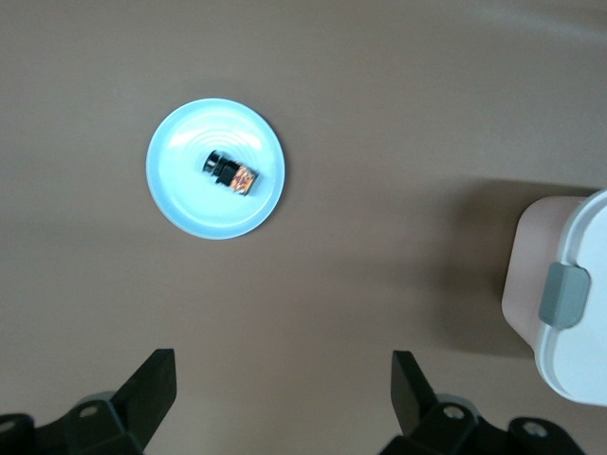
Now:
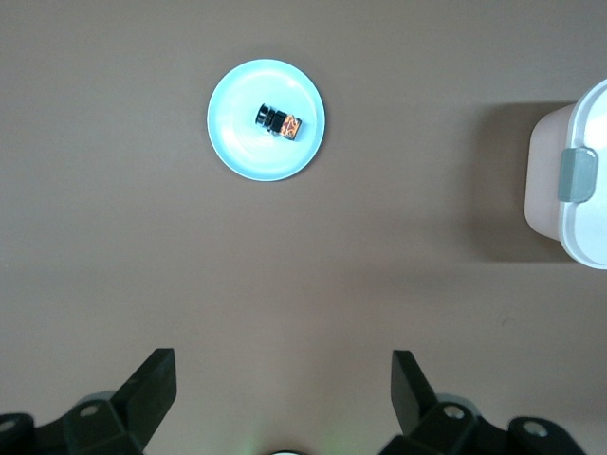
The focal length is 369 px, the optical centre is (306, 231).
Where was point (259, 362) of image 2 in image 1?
[190, 431]
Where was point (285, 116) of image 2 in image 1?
[237, 168]
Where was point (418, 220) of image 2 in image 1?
[382, 297]
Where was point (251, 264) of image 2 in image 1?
[189, 326]
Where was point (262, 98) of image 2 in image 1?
[213, 142]
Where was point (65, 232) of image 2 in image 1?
out of view
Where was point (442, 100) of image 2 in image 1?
[423, 167]
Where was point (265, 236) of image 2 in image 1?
[206, 297]
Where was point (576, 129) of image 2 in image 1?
[569, 243]
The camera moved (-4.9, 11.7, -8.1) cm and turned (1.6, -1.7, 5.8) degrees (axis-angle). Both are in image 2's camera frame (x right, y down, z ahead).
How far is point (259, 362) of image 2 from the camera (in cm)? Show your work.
Same point in image 1: (190, 431)
Lens distortion: small
Corrected for the turn = (190, 431) rotated by (-1.6, 1.7, -5.8) degrees = (222, 453)
Shift in y = 453 - 362 = 91 px
Pixels from centre = 453 - 231 = 222 px
Depth = (focal length * move down - pixels from centre * move ahead) / shift = (369 * 11.7 - 222 * (-8.1)) / 91 = (4317.3 - (-1798.2)) / 91 = 6115.5 / 91 = 67.2 cm
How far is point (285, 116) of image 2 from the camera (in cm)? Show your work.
Same point in image 1: (237, 168)
Lens distortion: small
Corrected for the turn = (237, 168) rotated by (-1.6, 1.7, -5.8) degrees = (243, 186)
Shift in y = 186 - 116 = 70 px
Pixels from centre = 186 - 231 = -45 px
Depth = (focal length * move down - pixels from centre * move ahead) / shift = (369 * 11.7 - (-45) * (-8.1)) / 70 = (4317.3 - 364.5) / 70 = 3952.8 / 70 = 56.5 cm
